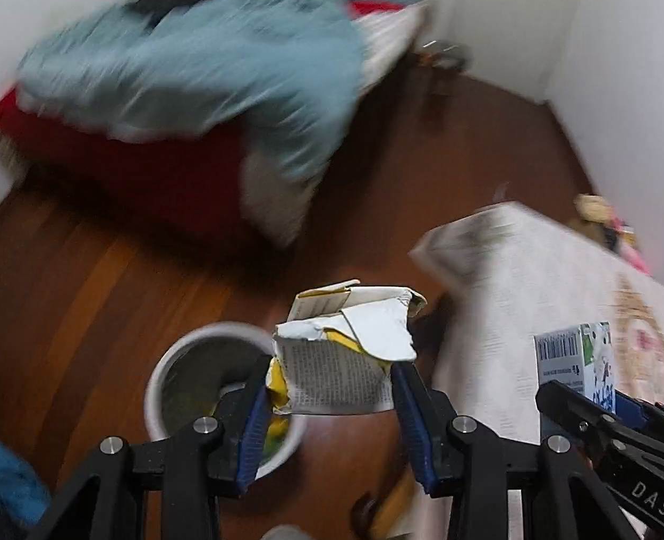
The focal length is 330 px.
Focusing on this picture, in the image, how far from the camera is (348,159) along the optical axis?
1.216 metres

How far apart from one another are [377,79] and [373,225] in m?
0.453

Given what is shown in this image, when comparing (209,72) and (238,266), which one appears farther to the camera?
(238,266)

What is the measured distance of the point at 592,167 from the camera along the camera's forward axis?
1.277 meters

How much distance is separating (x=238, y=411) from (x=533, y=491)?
8.4 cm

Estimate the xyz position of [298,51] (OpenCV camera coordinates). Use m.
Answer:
(-0.068, -0.447, 0.556)

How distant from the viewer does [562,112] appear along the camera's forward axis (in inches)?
65.32

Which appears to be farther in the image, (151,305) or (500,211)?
(151,305)

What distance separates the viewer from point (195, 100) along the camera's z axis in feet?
1.655

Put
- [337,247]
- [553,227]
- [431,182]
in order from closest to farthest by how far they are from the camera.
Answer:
1. [553,227]
2. [337,247]
3. [431,182]

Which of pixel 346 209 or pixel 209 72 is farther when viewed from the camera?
pixel 346 209

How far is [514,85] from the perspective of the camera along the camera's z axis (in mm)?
1980

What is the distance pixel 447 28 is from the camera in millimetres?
1822

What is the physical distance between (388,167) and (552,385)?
1.168 metres

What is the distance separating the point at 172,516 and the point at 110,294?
98.5 cm

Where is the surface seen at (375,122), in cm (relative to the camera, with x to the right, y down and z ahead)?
(20.3, -68.8, 140.4)

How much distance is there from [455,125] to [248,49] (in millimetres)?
1317

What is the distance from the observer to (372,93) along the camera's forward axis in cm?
159.4

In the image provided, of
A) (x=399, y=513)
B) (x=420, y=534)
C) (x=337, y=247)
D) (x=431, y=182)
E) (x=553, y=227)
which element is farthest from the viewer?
(x=431, y=182)

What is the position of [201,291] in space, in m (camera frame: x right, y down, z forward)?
(-0.357, 0.058, 0.842)

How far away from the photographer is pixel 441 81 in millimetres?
1673

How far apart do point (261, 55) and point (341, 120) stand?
0.669 feet

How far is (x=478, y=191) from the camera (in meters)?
1.190
